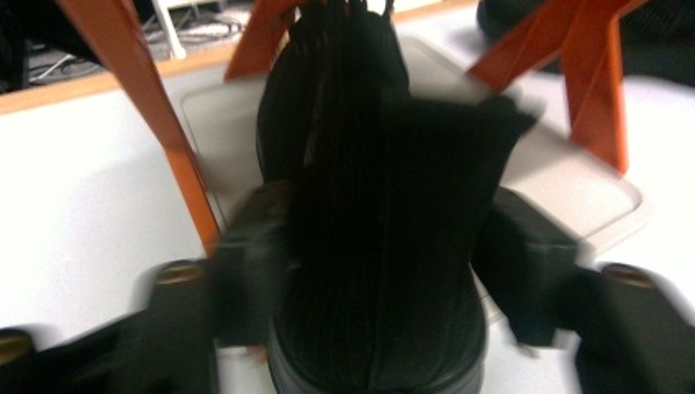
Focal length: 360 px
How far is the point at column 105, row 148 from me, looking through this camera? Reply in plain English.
Along the camera's viewing axis, the point at column 105, row 148 is 25.7 cm out.
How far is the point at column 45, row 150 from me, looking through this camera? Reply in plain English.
Along the camera's viewing axis, the point at column 45, row 150 is 25.7 cm out.
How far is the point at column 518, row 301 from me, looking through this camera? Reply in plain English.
Along the camera's viewing axis, the point at column 518, row 301 is 7.8 cm out.
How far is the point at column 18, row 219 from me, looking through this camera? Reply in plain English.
Along the camera's viewing axis, the point at column 18, row 219 is 21.4 cm out.
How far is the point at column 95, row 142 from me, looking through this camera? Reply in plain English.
Along the camera's viewing axis, the point at column 95, row 142 is 26.2 cm out.
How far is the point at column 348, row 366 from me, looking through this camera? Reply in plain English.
Along the camera's viewing axis, the point at column 348, row 366 is 9.3 cm out.
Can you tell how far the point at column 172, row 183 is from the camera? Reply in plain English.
Looking through the camera, the point at column 172, row 183 is about 23.3 cm away.
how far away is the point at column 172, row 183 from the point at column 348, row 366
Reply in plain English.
A string stretched from the point at column 348, row 366 to the point at column 172, row 183 would measure 19.0 cm.
